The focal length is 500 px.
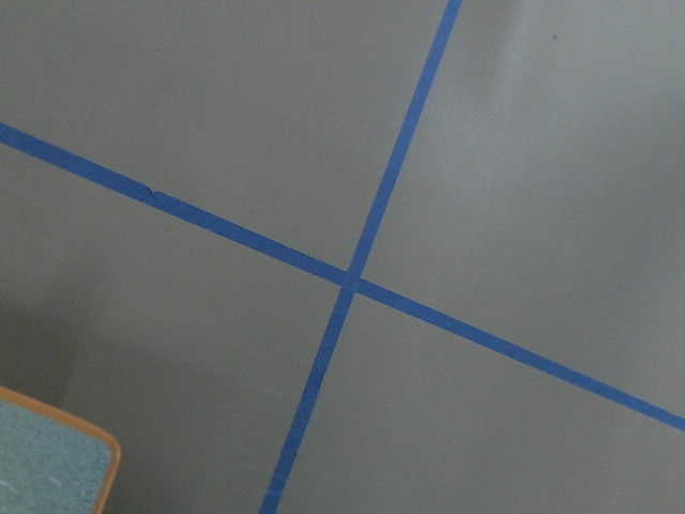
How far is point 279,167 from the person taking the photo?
1.035ft

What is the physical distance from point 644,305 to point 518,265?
131 mm

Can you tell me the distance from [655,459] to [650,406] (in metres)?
0.044

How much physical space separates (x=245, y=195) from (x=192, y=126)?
0.051 meters

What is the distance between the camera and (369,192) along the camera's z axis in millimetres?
335

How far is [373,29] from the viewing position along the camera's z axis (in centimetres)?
34.3

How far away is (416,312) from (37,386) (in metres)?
0.229

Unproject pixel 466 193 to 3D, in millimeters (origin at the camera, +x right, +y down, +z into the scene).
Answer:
(90, -48, 361)

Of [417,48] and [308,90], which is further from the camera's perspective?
[417,48]

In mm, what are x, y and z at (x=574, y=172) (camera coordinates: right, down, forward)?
(185, -69, 395)

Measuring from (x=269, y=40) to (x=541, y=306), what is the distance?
271 millimetres

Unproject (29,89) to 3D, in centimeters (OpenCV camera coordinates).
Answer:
(-17.2, -9.3, 27.1)

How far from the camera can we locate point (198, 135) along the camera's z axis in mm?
300

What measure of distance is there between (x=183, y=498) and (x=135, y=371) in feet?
0.258

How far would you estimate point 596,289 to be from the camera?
39.6cm

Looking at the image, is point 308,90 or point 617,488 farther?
point 617,488

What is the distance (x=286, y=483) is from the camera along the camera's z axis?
0.305 m

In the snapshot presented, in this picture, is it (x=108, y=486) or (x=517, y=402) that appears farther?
(x=517, y=402)

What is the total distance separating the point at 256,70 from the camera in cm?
31.4

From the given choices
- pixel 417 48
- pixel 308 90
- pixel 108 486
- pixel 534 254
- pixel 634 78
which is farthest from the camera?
pixel 634 78

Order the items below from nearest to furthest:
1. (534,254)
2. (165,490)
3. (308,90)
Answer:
1. (165,490)
2. (308,90)
3. (534,254)

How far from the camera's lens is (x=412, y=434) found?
335 mm

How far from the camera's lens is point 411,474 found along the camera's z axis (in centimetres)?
33.3
